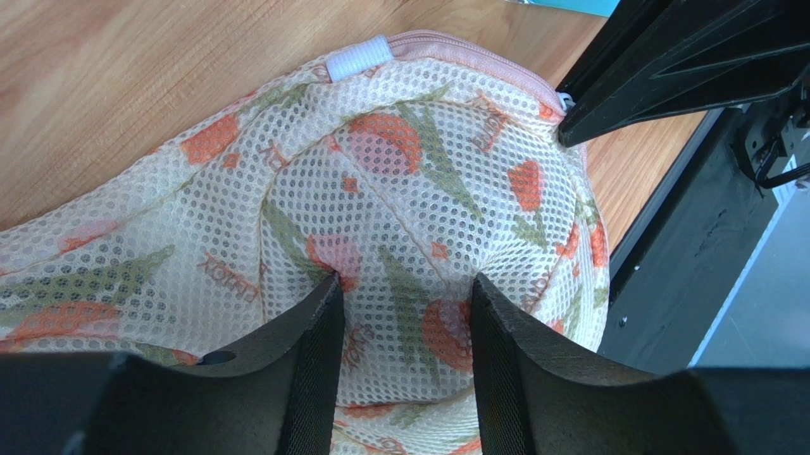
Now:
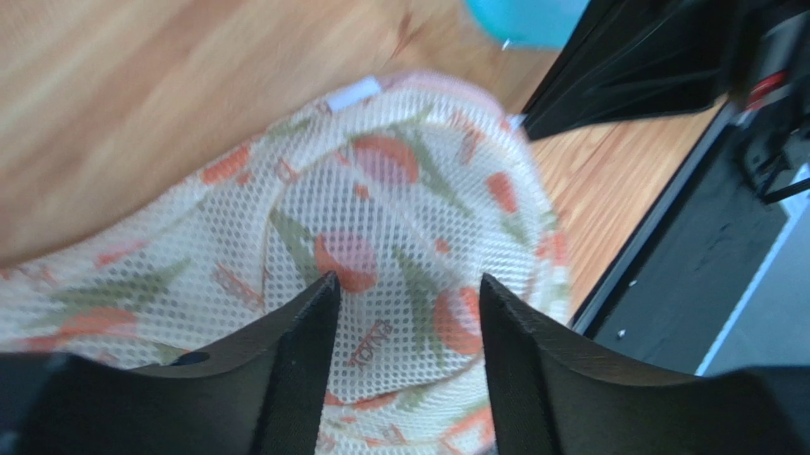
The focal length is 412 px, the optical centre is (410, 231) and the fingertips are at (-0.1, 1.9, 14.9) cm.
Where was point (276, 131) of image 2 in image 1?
[268, 96]
